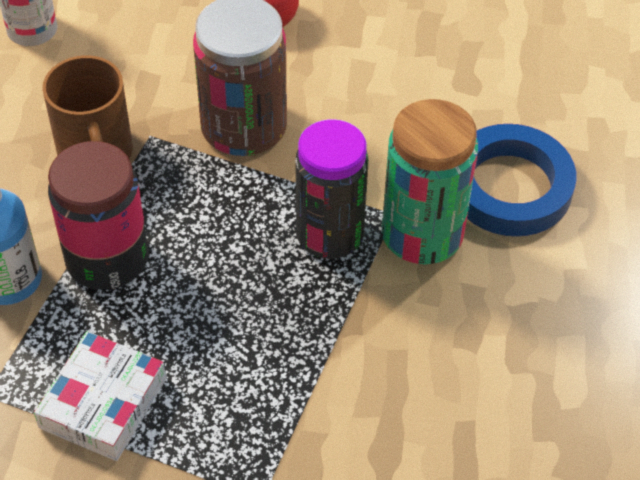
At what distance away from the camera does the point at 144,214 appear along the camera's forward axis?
4.056ft

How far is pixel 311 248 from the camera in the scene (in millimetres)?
1197

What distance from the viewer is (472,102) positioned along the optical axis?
1.32 meters

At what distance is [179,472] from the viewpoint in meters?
1.08

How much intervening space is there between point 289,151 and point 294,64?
0.11 m

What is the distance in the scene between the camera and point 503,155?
1.28 meters

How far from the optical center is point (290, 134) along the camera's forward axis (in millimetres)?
1297

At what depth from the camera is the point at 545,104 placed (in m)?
1.32

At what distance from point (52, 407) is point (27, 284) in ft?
0.44

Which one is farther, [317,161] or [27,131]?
[27,131]

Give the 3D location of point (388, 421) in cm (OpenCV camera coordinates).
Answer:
(5.7, 15.0, 111.3)

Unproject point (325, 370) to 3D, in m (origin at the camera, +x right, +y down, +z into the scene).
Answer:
(0.005, 0.111, 1.141)

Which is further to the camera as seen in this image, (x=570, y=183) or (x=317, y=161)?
(x=570, y=183)

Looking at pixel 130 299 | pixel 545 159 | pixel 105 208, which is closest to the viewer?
pixel 105 208

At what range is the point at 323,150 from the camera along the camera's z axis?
1117 millimetres

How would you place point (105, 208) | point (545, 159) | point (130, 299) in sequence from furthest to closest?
point (545, 159), point (130, 299), point (105, 208)

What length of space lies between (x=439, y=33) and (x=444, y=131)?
11.84 inches

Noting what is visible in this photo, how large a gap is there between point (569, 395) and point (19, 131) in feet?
1.89

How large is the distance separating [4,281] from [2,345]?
55 mm

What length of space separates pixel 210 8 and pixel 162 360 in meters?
0.32

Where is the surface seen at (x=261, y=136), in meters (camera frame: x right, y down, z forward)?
(-0.055, -0.097, 1.257)

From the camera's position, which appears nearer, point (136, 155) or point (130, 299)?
point (130, 299)

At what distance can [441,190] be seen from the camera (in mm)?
1115
